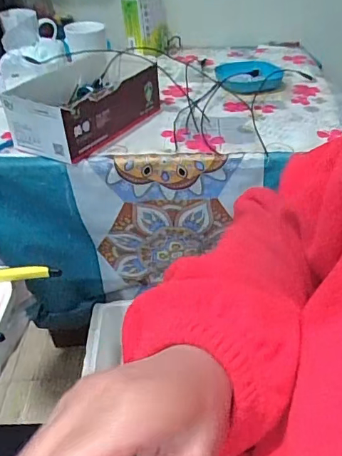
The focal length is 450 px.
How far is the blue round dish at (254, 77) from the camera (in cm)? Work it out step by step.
Edges: (215, 77), (283, 77)
Real size: about 15.5 cm
Apparent size = 283 - 215 = 68 px
Distance = focal length * real size / apparent size = 450 * 15.5 / 68 = 102.6 cm
